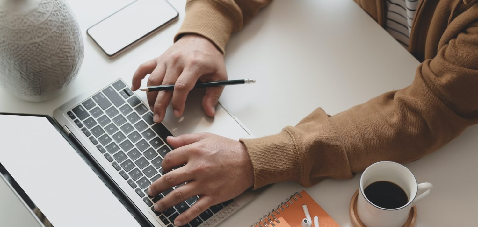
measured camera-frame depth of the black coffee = 95.6 cm.
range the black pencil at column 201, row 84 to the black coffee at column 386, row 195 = 33.6 cm.
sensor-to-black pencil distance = 109.2 cm.
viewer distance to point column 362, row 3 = 121.9 cm.
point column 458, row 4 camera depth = 101.3 cm.
